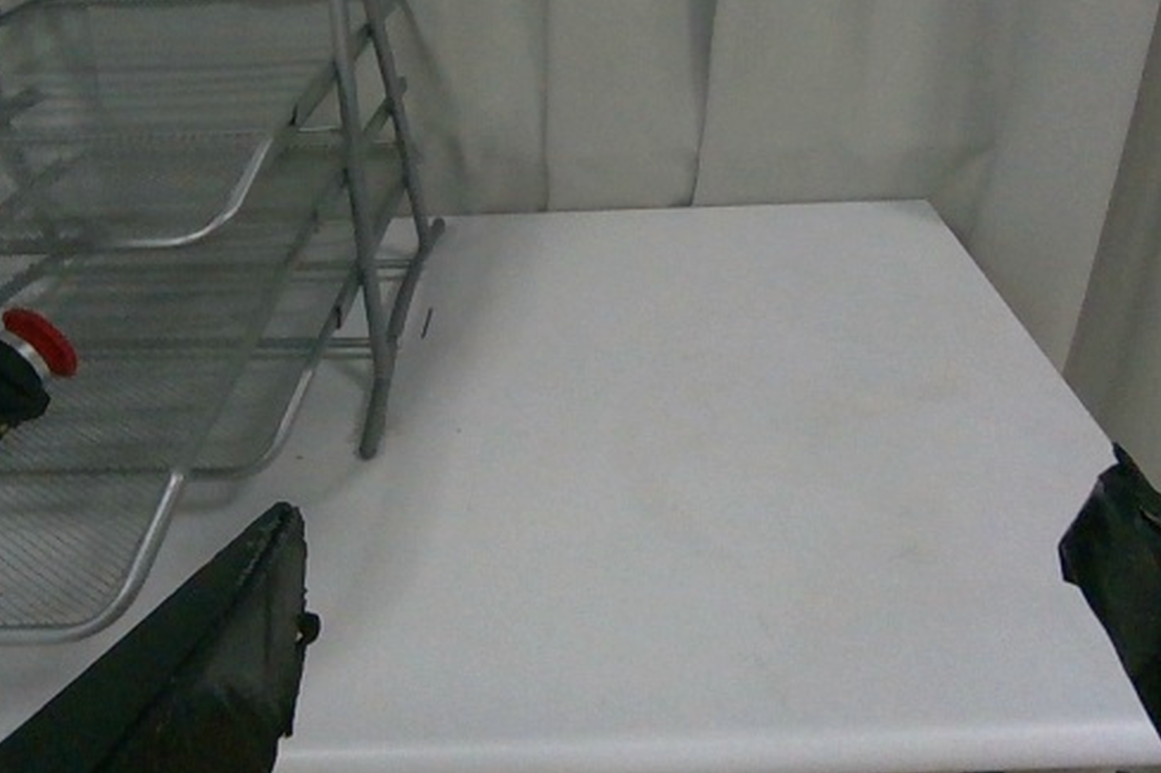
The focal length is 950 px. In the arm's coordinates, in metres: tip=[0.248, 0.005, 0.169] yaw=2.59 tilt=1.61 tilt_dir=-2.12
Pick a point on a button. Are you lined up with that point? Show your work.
Button: pixel (44, 341)
Where the gripper would land, going straight down: below the picture
Error right in the picture ≈ -0.234 m
Error up in the picture ≈ 0.255 m
Picture right, in the arm's axes = (cos(yaw), sin(yaw)) = (cos(2.59), sin(2.59)) = (-0.852, 0.524)
Picture up, in the arm's axes = (-sin(yaw), cos(yaw)) = (-0.524, -0.852)
Move = error right × picture right + error up × picture up = -0.234 × (-0.852, 0.524) + 0.255 × (-0.524, -0.852) = (0.066, -0.340) m
New position = tip + move = (0.248, 0.005) + (0.066, -0.340) = (0.314, -0.335) m
Length of the move = √(0.066² + (-0.340)²) = 0.346 m
Lined up (within 0.02 m)? 0.346 ≥ 0.02, so no
